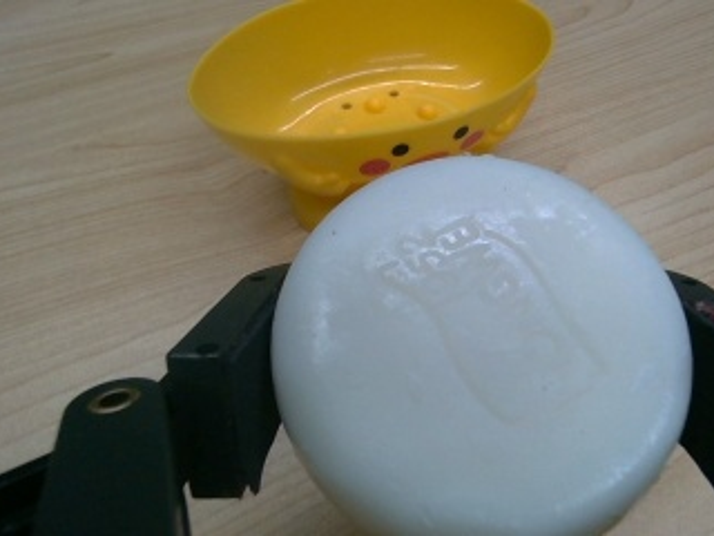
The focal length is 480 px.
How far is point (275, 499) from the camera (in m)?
0.142
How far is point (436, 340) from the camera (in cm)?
6.7
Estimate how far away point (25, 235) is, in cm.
18.0
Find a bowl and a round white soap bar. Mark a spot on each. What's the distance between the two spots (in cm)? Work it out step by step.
Bowl: at (349, 88), depth ≈ 19.2 cm
Round white soap bar: at (480, 345), depth ≈ 6.7 cm
Difference across the image ≈ 8.9 cm
Depth difference = 19.2 - 6.7 = 12.5 cm
Distance = sqrt(difference across the image^2 + depth difference^2) = sqrt(8.9^2 + 12.5^2) = 15.3 cm
